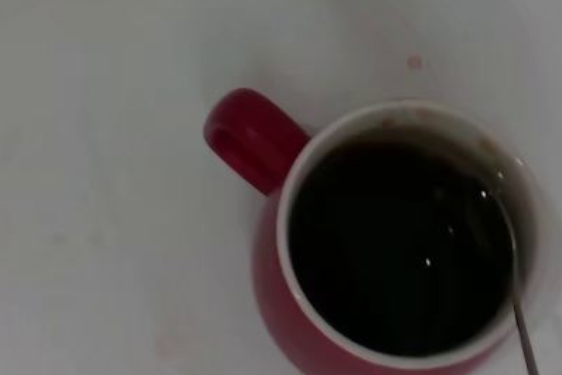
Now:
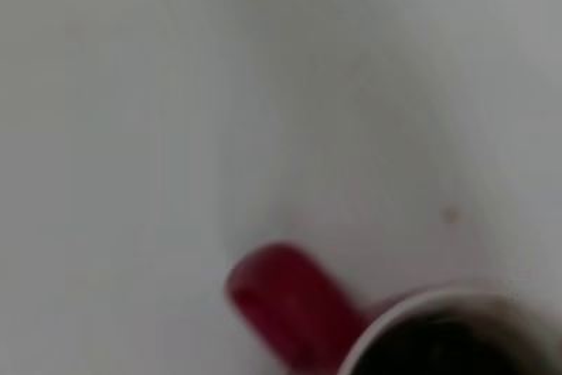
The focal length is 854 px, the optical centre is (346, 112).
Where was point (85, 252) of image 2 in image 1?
[89, 121]
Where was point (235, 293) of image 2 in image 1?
[213, 137]
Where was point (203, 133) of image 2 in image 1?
[179, 10]
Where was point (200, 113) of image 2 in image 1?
out of view
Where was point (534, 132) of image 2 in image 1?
out of view
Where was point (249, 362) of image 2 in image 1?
[240, 199]
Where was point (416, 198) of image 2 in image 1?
[377, 49]
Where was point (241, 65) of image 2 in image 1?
out of view
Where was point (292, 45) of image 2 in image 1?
out of view
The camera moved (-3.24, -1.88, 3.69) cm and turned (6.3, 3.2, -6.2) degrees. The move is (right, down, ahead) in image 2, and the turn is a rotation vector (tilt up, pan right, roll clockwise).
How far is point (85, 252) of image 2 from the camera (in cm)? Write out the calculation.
In image 1: (89, 121)
Lens distortion: small
Corrected for the turn = (89, 121) rotated by (-6.3, -3.2, 6.2) degrees = (30, 185)
Parallax in y = 185 − 252 = -67 px
Pixels from centre = 185 − 112 = 73 px
Depth = (focal length × move down − pixels from centre × move ahead) ÷ parallax = (854 × (-1.88) − 73 × 3.69) ÷ (-67) = (-1605.52 − 269.37) ÷ (-67) = -1874.89 ÷ (-67) = 28.0 cm
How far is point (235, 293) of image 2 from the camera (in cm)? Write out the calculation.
In image 1: (213, 137)
Lens distortion: small
Corrected for the turn = (213, 137) rotated by (-6.3, -3.2, 6.2) degrees = (155, 215)
Parallax in x = 155 − 235 = -80 px
Pixels from centre = 155 − 346 = -191 px
Depth = (focal length × move right − pixels from centre × move ahead) ÷ parallax = (854 × (-3.24) − (-191) × 3.69) ÷ (-80) = (-2766.96 − (-704.79)) ÷ (-80) = -2062.17 ÷ (-80) = 25.8 cm
